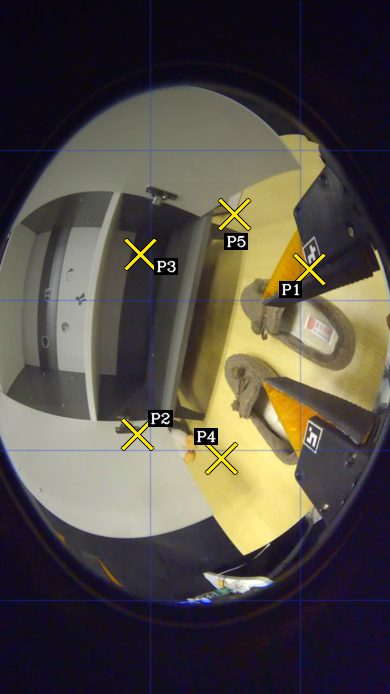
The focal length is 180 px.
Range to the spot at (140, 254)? The camera's distance to the spot at (140, 254) comes out to 18 inches.
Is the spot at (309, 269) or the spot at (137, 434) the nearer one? For the spot at (309, 269) versus the spot at (137, 434), closer to the camera is the spot at (309, 269).
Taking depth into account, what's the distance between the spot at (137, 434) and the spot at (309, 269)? The distance separating the spot at (137, 434) and the spot at (309, 269) is roughly 15 inches.
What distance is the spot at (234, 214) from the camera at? The range from the camera to the spot at (234, 214) is 14 inches.
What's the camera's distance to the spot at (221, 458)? The distance between the lens and the spot at (221, 458) is 14 inches.
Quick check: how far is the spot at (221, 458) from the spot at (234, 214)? The spot at (221, 458) and the spot at (234, 214) sit about 24 inches from each other.
